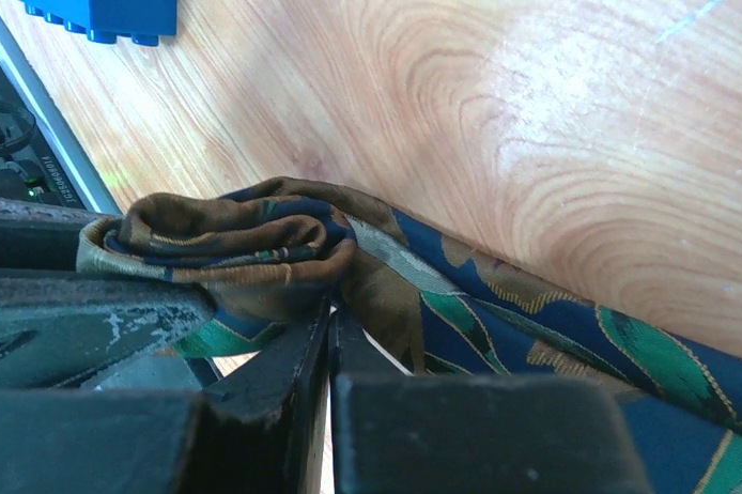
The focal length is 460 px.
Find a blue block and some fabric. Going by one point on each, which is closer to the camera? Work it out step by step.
Blue block: at (140, 20), depth ≈ 15.7 cm
Fabric: at (284, 243), depth ≈ 11.7 cm
Comparison: 11.7 < 15.7
Closer: fabric
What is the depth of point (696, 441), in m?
0.086
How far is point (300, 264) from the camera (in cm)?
11.3
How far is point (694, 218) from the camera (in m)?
0.089
